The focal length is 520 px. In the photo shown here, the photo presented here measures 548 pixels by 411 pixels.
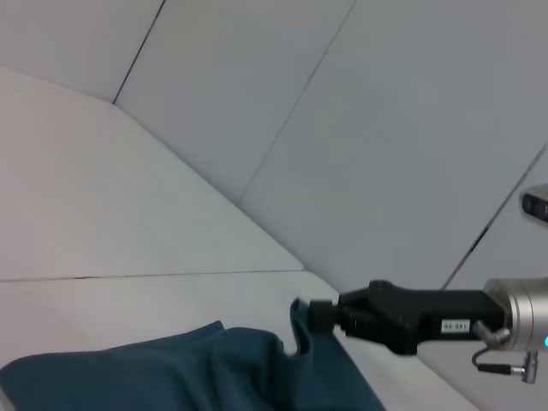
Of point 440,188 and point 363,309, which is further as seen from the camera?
point 440,188

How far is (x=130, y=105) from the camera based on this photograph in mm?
1144

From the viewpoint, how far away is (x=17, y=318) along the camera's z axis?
0.378m

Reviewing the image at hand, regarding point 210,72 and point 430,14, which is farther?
point 210,72

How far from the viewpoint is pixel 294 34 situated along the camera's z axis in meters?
0.939

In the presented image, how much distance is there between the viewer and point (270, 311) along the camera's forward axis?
2.079 ft

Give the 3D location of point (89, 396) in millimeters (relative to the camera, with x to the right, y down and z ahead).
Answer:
(-116, 122, 342)

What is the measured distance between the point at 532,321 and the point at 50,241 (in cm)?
43.2

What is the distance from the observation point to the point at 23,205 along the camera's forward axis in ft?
1.739

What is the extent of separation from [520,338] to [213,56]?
790 mm

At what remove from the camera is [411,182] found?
812mm

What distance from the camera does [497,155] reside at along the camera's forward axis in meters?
0.751

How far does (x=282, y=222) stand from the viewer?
92.7 centimetres

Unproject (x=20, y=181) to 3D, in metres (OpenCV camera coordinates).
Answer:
(-0.270, -0.030, 0.573)

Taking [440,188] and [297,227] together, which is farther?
[297,227]

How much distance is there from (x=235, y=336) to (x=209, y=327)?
0.123ft

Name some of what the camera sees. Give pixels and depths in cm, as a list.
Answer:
- cloth (170, 376): 39.8 cm

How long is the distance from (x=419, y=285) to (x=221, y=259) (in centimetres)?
31.1
